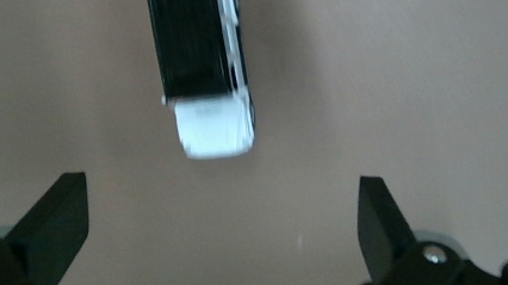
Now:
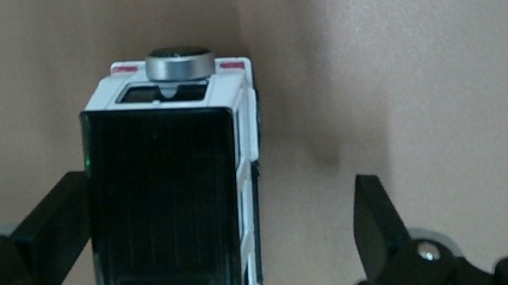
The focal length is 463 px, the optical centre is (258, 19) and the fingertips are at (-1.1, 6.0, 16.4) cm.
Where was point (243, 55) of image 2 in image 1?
out of view
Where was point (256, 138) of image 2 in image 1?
[235, 11]
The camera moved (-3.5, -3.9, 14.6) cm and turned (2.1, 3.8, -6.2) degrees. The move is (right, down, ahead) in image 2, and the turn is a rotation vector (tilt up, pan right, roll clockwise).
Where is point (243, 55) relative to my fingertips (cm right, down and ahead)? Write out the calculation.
Same point in image 1: out of view, so can't triangulate
Depth by eye ≈ 17.4 cm
Right of the camera = (x − centre x) × depth ÷ focal length = (243 − 258) × 17.4 ÷ 463 = -0.6 cm
Down from the camera = (y − centre y) × depth ÷ focal length = (55 − 19) × 17.4 ÷ 463 = 1.4 cm
From the fingertips = (right, down, depth) − fingertips = (-0.6, 1.4, 17.4) − (-1.1, 6.0, 16.4) = (0.5, -4.6, 1.0) cm
Would the fingertips close on that exact spot? no
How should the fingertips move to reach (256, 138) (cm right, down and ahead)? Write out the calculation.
Same point in image 1: (235, 11)
Lens distortion: small
With the camera's turn undone = (235, 11) rotated by (-2.1, -3.8, 6.2) degrees = (204, 24)
Disparity in y = 24 − 138 = -114 px
Pixels from centre = 24 − 19 = 5 px
Depth = (focal length × move down − pixels from centre × move ahead) ÷ disparity = (463 × (-3.9) − 5 × 14.6) ÷ (-114) = (-1805.7 − 73) ÷ (-114) = -1878.7 ÷ (-114) = 16.5 cm
Right of the camera = (x − centre x) × depth ÷ focal length = (256 − 258) × 16.5 ÷ 463 = -0.1 cm
Down from the camera = (y − centre y) × depth ÷ focal length = (138 − 19) × 16.5 ÷ 463 = 4.2 cm
From the fingertips = (right, down, depth) − fingertips = (-0.1, 4.2, 16.5) − (-1.1, 6.0, 16.4) = (1.0, -1.8, 0.1) cm
Would the fingertips close on that exact spot? maybe
